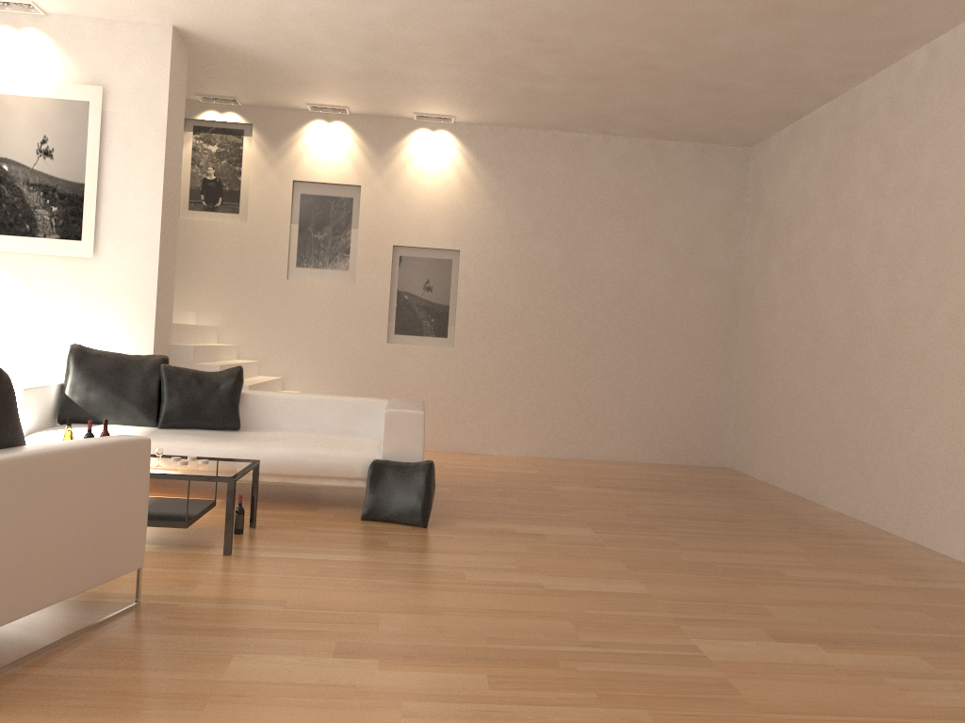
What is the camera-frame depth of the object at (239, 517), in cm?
505.6
